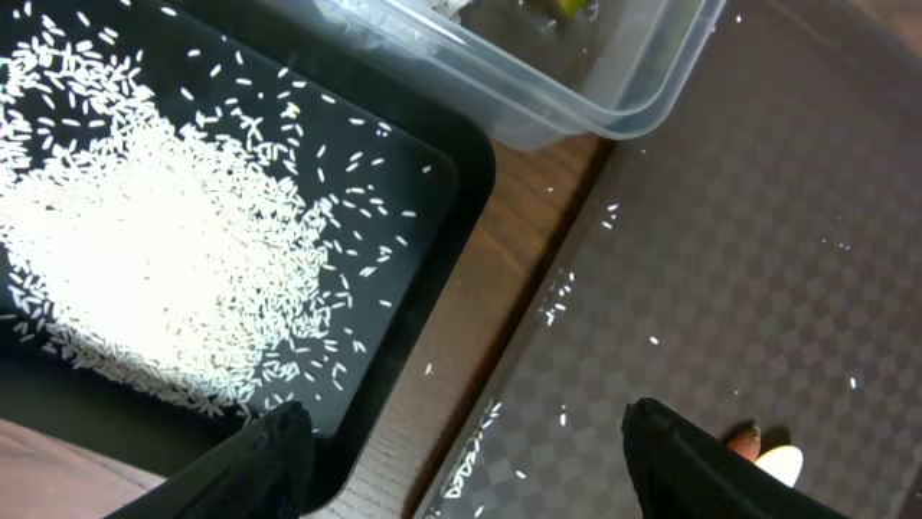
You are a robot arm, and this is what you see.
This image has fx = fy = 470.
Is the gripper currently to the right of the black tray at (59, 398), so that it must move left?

Yes

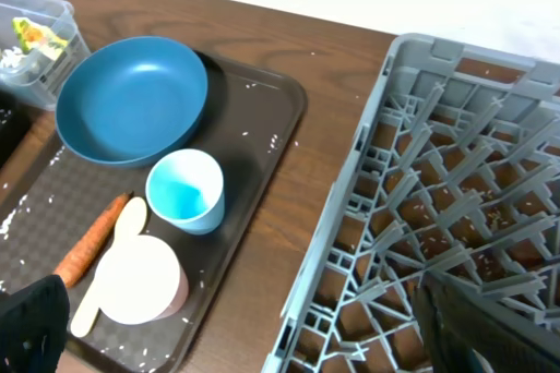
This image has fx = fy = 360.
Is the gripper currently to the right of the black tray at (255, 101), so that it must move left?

No

